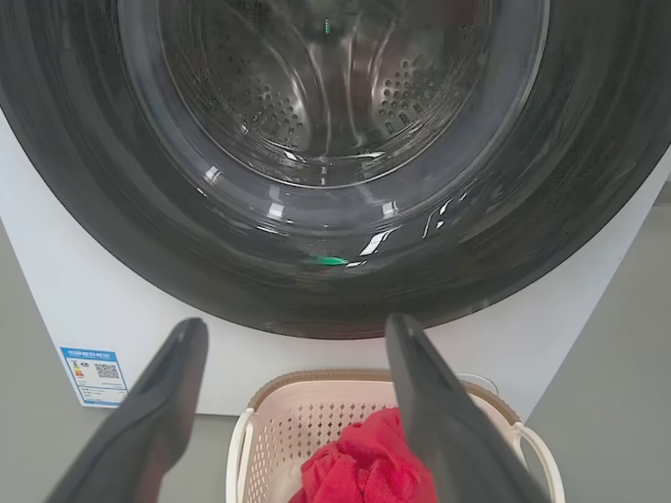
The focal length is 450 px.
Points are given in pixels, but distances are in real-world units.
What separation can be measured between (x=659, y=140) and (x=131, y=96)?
0.39m

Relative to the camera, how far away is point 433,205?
0.41m

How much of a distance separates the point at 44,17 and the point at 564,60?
36.0cm

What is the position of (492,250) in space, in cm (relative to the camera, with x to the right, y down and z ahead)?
(13.0, 0.1, 38.9)

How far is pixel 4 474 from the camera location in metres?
0.51

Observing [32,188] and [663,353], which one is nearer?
[32,188]

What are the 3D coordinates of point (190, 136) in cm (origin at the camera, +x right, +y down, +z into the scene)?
(-13.3, -10.4, 40.7)

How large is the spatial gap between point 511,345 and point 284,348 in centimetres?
25.4

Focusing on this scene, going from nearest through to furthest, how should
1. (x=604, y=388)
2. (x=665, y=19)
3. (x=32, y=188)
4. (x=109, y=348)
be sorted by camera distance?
1. (x=665, y=19)
2. (x=32, y=188)
3. (x=109, y=348)
4. (x=604, y=388)

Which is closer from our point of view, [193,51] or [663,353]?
[193,51]

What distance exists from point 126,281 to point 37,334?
388 millimetres

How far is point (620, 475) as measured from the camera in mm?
600

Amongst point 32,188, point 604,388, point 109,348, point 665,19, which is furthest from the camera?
point 604,388

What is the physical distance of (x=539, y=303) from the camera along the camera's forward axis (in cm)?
48.1

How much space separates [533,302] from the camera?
18.92 inches

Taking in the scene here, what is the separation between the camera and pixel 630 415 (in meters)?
0.69

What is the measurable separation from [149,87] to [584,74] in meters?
0.33

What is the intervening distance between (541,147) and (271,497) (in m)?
0.45

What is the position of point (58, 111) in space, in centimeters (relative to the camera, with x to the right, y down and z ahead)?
(-21.0, -10.6, 33.0)

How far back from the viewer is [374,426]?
45.0 centimetres

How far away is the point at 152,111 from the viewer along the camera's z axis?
37.7 centimetres

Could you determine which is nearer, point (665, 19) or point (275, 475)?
point (665, 19)

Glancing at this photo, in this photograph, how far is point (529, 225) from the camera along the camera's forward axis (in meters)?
0.38
